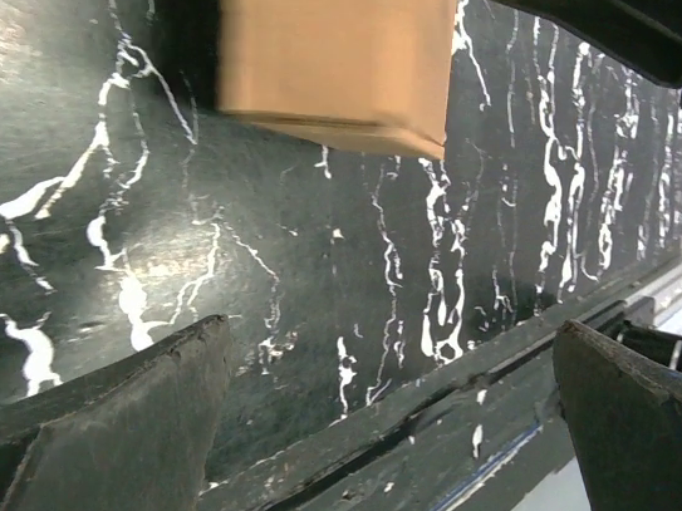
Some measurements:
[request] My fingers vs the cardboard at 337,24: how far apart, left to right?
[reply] left by 0.6 inches
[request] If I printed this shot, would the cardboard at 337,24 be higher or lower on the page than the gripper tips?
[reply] higher
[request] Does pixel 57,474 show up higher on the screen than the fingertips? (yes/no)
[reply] no
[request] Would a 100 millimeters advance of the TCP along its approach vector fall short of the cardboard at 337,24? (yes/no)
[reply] no
